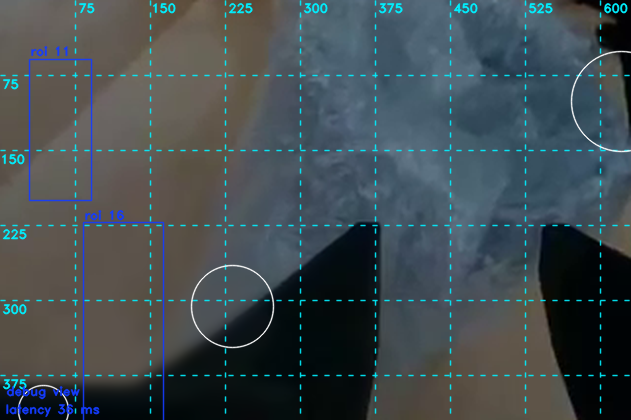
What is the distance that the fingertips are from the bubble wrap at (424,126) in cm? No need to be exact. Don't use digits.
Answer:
five centimetres
